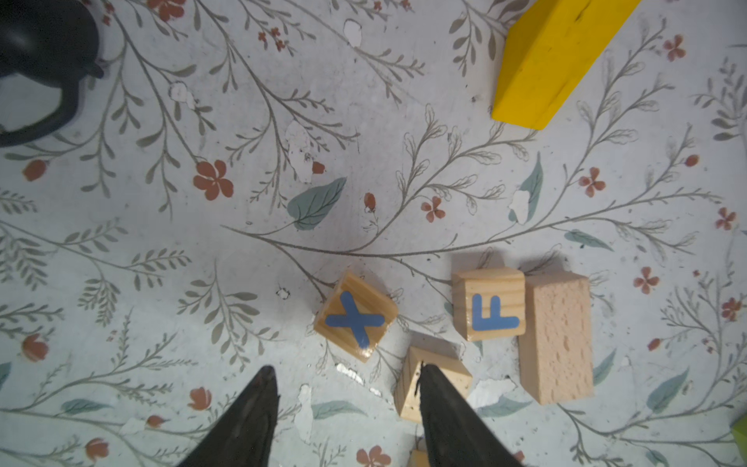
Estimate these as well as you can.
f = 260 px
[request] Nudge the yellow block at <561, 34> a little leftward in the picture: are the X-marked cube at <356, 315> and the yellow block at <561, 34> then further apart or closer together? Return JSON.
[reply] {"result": "closer together"}
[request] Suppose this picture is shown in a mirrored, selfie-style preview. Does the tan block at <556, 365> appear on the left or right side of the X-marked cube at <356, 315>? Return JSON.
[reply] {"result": "left"}
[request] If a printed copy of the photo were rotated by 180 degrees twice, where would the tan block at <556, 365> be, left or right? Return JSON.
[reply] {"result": "right"}
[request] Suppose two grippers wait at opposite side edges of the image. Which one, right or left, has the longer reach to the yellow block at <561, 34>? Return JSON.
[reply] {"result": "left"}
